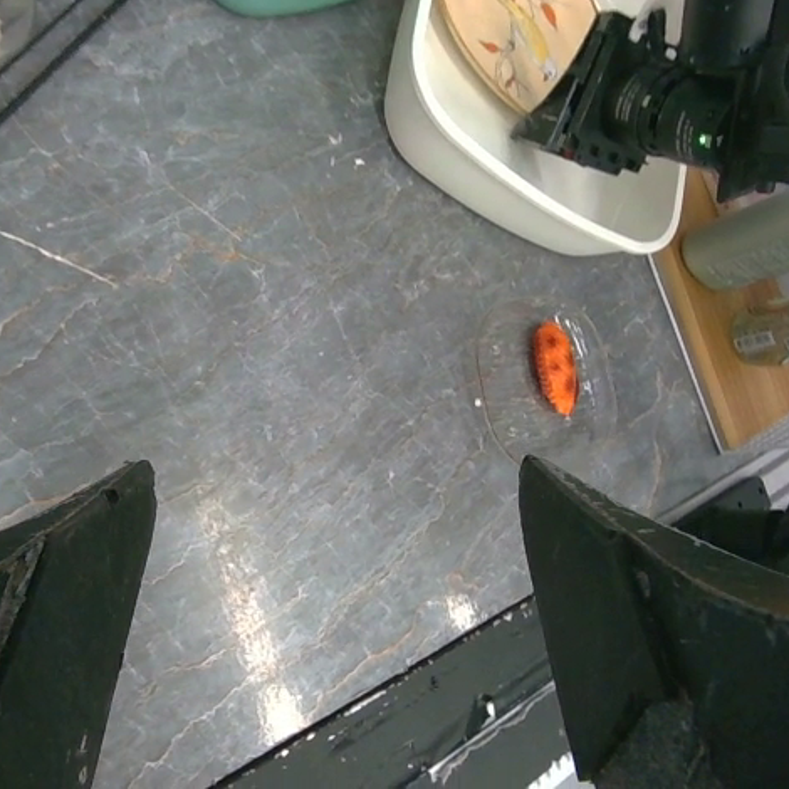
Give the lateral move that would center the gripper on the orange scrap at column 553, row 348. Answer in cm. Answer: 17.1 to the right
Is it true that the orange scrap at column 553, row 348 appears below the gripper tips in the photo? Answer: no
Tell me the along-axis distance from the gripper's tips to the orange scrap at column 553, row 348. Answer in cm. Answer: 28.2
